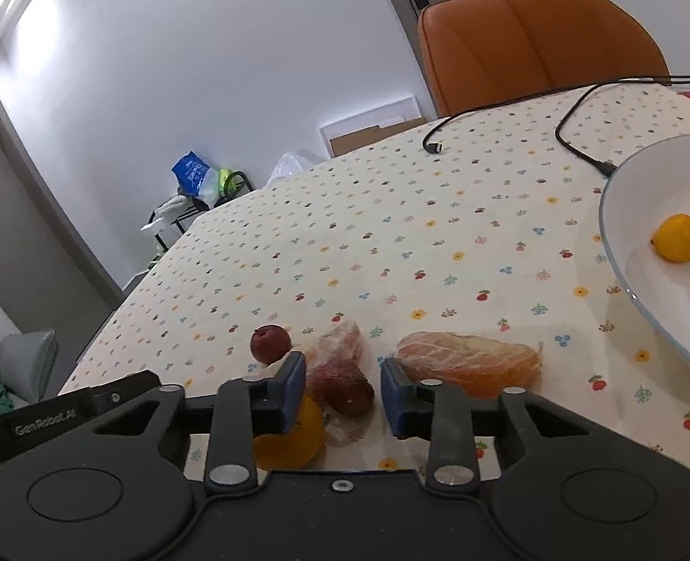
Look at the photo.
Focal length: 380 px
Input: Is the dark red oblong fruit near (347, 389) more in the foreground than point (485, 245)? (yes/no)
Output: Yes
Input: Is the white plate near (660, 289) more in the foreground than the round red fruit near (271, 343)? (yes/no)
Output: Yes
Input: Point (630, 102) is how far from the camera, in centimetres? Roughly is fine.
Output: 29
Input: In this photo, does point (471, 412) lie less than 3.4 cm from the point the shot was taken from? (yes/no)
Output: No
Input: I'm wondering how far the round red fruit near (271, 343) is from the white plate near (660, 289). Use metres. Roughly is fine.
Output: 0.20
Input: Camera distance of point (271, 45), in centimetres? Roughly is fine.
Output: 141
